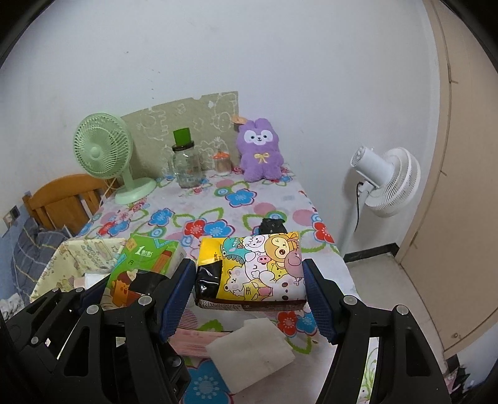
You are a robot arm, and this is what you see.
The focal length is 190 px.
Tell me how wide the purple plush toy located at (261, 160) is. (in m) 0.122 m
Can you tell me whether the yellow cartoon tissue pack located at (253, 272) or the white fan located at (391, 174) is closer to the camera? The yellow cartoon tissue pack
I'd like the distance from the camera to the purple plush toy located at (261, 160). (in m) 0.563 m
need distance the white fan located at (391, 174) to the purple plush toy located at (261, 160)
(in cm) 47.8 cm
